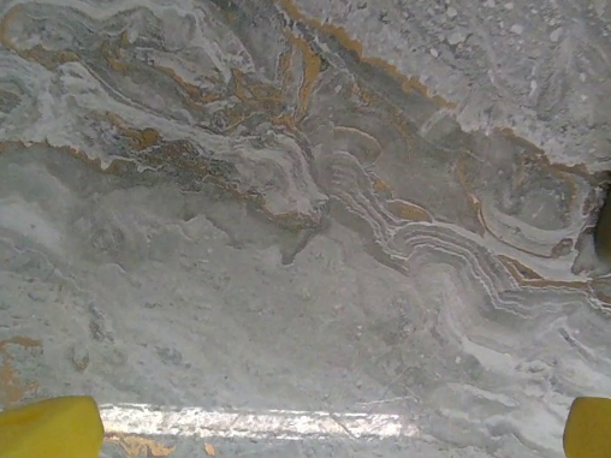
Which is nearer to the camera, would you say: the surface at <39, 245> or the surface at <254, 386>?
The surface at <39, 245>.

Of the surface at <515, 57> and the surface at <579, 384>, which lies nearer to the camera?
The surface at <515, 57>.

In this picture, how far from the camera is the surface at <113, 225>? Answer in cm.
12.8 centimeters.

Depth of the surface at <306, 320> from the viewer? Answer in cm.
14.6 centimeters.

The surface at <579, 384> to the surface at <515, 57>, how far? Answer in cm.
12.8 centimeters.

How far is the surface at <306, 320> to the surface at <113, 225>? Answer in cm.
6.2 centimeters.

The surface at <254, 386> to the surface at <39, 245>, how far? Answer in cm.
7.2 centimeters.

